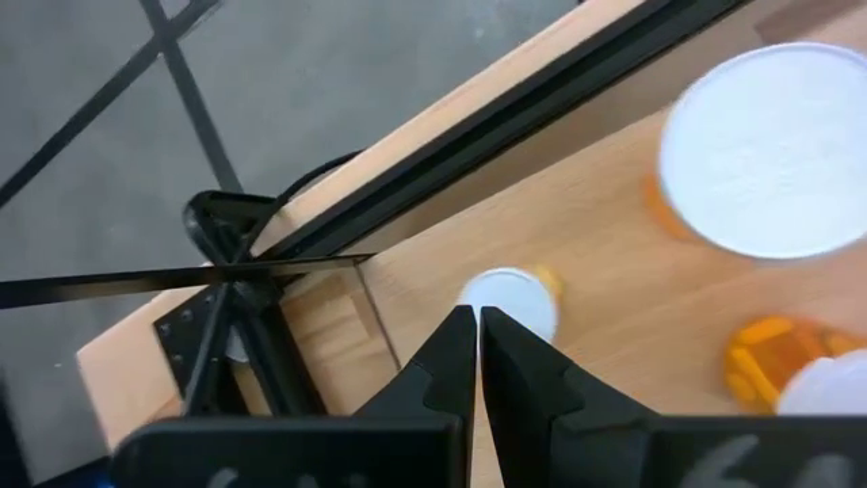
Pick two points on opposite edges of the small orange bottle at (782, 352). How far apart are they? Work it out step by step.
Real size ≈ 3.6 cm
Endpoints: (730, 390), (822, 324)
Size in pixels = √((822 - 730)² + (390 - 324)²) = 113 px
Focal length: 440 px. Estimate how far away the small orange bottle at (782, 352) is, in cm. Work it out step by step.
Depth = focal length × real size / size in pixels = 440 × 3.6 / 113 = 14.0 cm
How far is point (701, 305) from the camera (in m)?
0.153
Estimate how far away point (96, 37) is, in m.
1.537
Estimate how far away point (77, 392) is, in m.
1.649
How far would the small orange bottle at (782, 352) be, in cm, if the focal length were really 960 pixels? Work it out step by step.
Depth = focal length × real size / size in pixels = 960 × 3.6 / 113 = 30.6 cm
